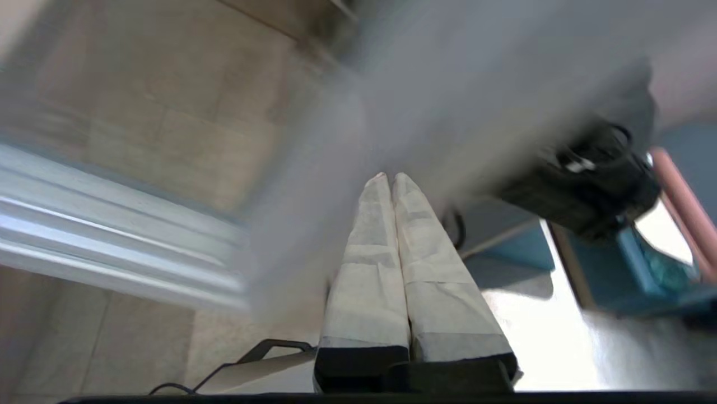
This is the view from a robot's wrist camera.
1. What depth would a depth sensor at the camera report for the spot at column 526, row 183 in cm? Just the number.
40.3
2. Estimate depth: the spot at column 133, row 358. Measure in cm. Just the number.
95.1
3. please estimate depth for the spot at column 39, row 331
Measure in cm. Just the number.
87.4
4. Where along the depth axis is the spot at column 630, row 276, counting from the camera in cm? Just the number.
174.5
5. Give the depth of the spot at column 53, row 357 relative to the camera. Measure in cm. Just the number.
86.7
6. Tell me which of the spot at column 29, row 371 and the spot at column 159, row 323 sits nearer to the lens.
spot at column 29, row 371
7. Give me the direct distance from the spot at column 159, row 323 to the spot at column 53, row 357. Measure in cm. Just the number.
22.9
